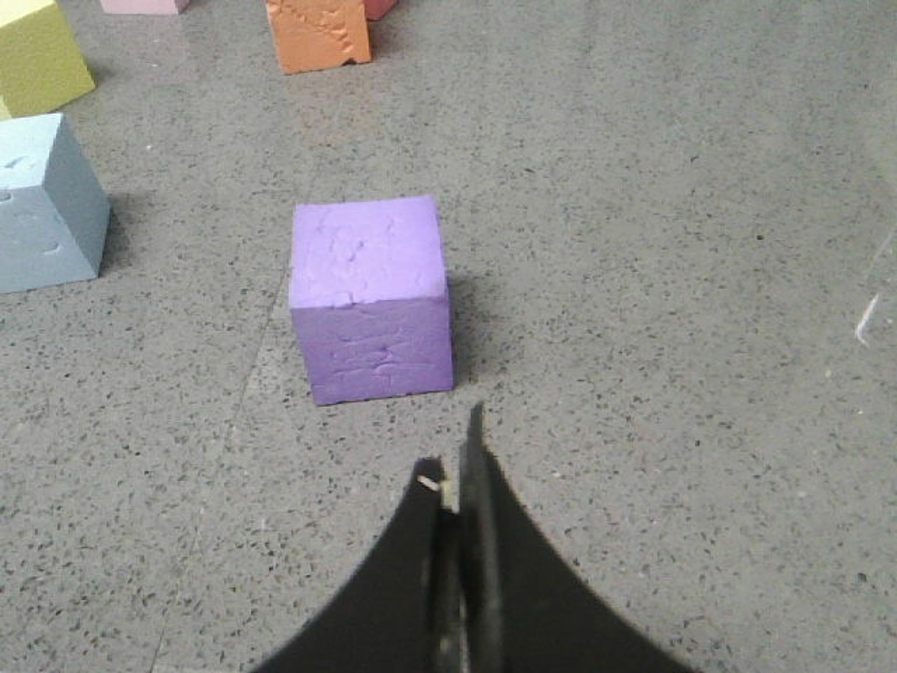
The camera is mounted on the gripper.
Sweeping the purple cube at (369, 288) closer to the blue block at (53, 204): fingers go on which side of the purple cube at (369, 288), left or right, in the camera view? right
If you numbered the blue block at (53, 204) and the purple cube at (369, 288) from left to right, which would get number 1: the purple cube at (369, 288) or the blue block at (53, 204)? the blue block
